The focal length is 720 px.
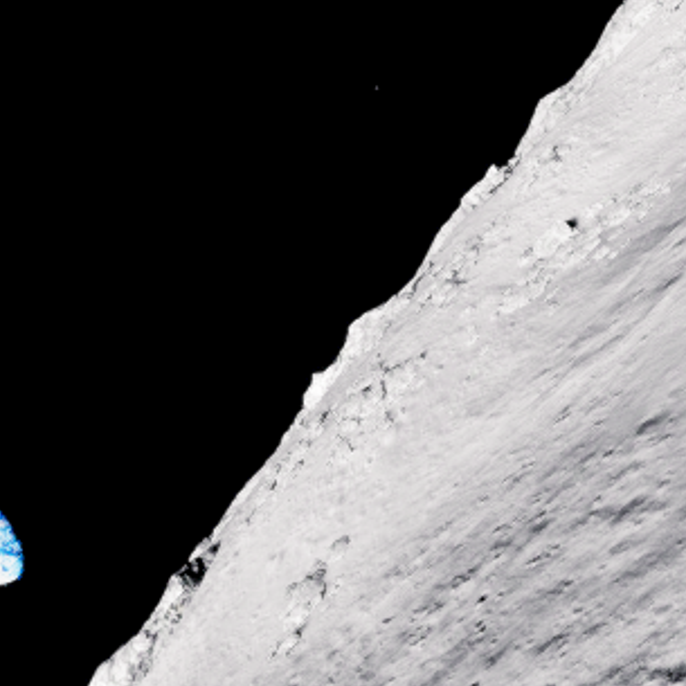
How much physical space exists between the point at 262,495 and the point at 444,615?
3167 cm

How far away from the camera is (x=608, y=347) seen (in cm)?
2401

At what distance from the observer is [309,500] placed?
42.1 metres

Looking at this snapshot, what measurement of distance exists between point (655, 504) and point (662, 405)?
11.8ft

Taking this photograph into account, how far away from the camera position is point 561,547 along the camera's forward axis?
1626 centimetres

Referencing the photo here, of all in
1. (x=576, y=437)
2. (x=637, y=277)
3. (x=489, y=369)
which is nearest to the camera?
(x=576, y=437)

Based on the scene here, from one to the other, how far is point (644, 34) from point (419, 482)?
4366cm

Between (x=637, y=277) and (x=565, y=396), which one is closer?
(x=565, y=396)

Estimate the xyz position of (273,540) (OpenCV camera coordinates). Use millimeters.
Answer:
(-3492, 10774, 43175)

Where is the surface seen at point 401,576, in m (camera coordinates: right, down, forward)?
(2.29, 8.04, 26.53)

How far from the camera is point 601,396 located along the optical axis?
2112 centimetres

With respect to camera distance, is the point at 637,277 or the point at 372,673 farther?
the point at 637,277

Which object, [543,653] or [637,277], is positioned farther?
[637,277]

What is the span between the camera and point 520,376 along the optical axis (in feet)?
101

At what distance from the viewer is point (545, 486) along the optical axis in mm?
19944

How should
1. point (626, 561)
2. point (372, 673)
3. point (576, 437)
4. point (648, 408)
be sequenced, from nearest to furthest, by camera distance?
point (626, 561), point (648, 408), point (576, 437), point (372, 673)

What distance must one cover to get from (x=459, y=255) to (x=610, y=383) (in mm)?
28735

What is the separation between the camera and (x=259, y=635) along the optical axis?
35375 mm

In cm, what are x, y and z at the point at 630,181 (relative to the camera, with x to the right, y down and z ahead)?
(1600, -898, 3718)

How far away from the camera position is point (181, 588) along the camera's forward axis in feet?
168

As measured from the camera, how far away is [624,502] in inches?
595

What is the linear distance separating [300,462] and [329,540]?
12716mm

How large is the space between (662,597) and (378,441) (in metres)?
27.4
